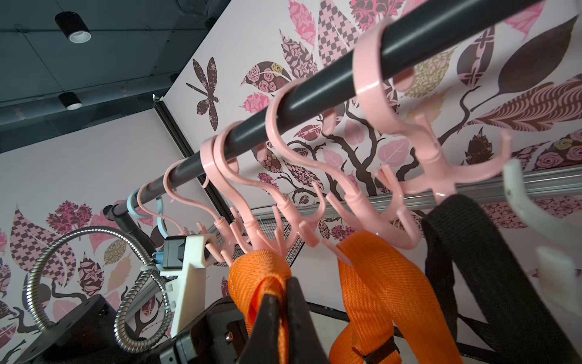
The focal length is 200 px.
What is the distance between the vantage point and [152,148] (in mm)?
749

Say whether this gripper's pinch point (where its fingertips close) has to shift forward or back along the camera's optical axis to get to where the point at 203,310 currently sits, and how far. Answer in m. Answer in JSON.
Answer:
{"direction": "forward", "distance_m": 0.125}

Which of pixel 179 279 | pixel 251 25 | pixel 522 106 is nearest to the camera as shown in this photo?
pixel 179 279

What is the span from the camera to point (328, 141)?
19.66 inches

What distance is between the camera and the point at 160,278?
21.5 cm

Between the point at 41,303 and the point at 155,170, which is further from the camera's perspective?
the point at 155,170

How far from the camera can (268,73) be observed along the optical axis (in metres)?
0.496

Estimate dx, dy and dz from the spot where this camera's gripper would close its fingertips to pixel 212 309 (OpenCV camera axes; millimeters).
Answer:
(-70, 71, 103)

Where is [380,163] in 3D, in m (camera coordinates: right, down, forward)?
(0.222, -0.026, 0.466)

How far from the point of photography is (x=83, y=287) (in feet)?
1.828

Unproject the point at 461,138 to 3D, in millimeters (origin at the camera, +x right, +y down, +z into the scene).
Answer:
(324, -61, 370)

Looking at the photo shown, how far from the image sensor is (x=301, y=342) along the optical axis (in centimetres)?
6.0

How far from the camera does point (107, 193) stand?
63.4 centimetres

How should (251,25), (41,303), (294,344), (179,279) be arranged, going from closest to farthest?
1. (294,344)
2. (179,279)
3. (251,25)
4. (41,303)

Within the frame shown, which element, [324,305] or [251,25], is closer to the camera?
[251,25]

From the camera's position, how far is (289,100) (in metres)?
0.120

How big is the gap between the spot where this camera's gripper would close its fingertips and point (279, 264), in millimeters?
12

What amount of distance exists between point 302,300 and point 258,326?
0.020 metres

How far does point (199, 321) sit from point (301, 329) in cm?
16.2

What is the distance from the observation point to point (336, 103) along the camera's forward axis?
114 mm

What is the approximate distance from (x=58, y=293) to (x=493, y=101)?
1018mm

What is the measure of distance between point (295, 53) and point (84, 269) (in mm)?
770

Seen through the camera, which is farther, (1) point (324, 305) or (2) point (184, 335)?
(1) point (324, 305)

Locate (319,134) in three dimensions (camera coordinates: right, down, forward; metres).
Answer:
(0.087, -0.093, 0.503)

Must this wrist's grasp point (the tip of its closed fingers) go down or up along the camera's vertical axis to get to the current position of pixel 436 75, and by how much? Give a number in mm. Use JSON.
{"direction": "up", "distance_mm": 207}

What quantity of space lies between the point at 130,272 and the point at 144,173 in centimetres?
30.0

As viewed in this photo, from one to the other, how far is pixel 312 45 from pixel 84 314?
19.35 inches
